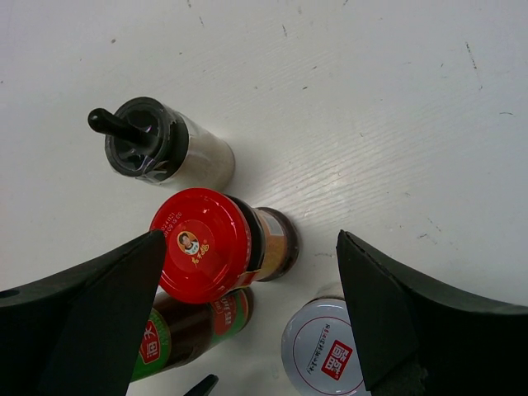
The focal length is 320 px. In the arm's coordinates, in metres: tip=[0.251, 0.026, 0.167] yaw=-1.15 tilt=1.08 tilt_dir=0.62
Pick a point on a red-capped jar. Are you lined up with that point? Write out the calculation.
Red-capped jar: at (226, 243)
Where the gripper would land if it went straight down: (317, 247)
Gap right in the picture ≈ -0.022 m
Gap up in the picture ≈ -0.001 m
Picture right, in the arm's axes = (cos(yaw), sin(yaw)) = (cos(-1.15), sin(-1.15)) = (0.408, -0.913)
Picture up, in the arm's axes = (-sin(yaw), cos(yaw)) = (0.913, 0.408)
Move = gap right * picture right + gap up * picture up = -0.022 * (0.408, -0.913) + (-0.001) * (0.913, 0.408) = (-0.010, 0.020) m
Target = tip + move = (0.251, 0.026) + (-0.010, 0.020) = (0.241, 0.046) m
Distance to move = sqrt((-0.010)^2 + 0.020^2) = 0.022 m
Lined up (within 0.02 m)? 0.022 >= 0.02, so no
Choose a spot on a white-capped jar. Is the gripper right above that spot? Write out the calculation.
White-capped jar: at (318, 348)
Where the gripper would land if it went straight down: (317, 247)
Gap right in the picture ≈ 0.018 m
Gap up in the picture ≈ -0.062 m
Picture right, in the arm's axes = (cos(yaw), sin(yaw)) = (cos(-1.15), sin(-1.15)) = (0.408, -0.913)
Picture up, in the arm's axes = (-sin(yaw), cos(yaw)) = (0.913, 0.408)
Move = gap right * picture right + gap up * picture up = 0.018 * (0.408, -0.913) + (-0.062) * (0.913, 0.408) = (-0.049, -0.042) m
Target = tip + move = (0.251, 0.026) + (-0.049, -0.042) = (0.202, -0.016) m
Distance to move = sqrt((-0.049)^2 + (-0.042)^2) = 0.065 m
Lined up (within 0.02 m)? 0.065 >= 0.02, so no
